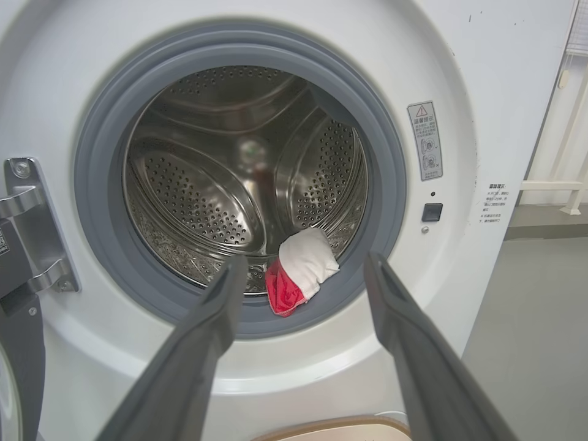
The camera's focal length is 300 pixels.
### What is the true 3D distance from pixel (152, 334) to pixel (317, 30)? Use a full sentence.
The estimated distance from pixel (317, 30) to pixel (152, 334) is 35.4 centimeters.

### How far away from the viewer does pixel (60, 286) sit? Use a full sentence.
Judging by eye, pixel (60, 286) is 29.9 centimeters from the camera.

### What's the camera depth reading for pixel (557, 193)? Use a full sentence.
The camera depth at pixel (557, 193) is 138.4 centimeters.

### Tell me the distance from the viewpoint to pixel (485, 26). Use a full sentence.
The estimated depth of pixel (485, 26) from the camera is 23.7 centimeters.

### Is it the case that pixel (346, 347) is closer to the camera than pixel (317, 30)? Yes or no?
no

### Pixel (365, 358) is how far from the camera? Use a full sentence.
Relative to the camera, pixel (365, 358) sits at a depth of 38.5 centimeters.

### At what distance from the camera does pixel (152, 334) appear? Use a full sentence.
Pixel (152, 334) lies at roughly 34.3 centimeters from the camera.

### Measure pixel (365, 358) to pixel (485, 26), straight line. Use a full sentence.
The straight-line distance between pixel (365, 358) and pixel (485, 26) is 38.3 centimeters.

